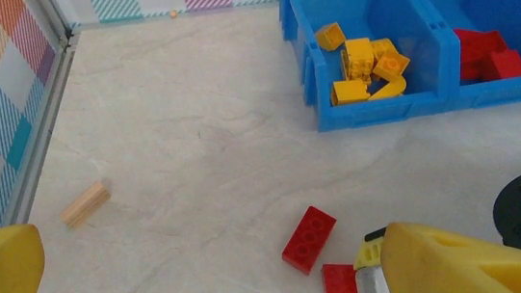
<question>If you packed items into a bag while scanning the picture left to right, would the small red studded plastic brick at pixel (308, 239) go in after the small tan wooden block at pixel (92, 199)?</question>
<answer>yes</answer>
<question>To correct an aim that landed on the small red studded plastic brick at pixel (308, 239) when the small tan wooden block at pixel (92, 199) was the target, which way in the image should it move, left or right?</question>
<answer>left</answer>
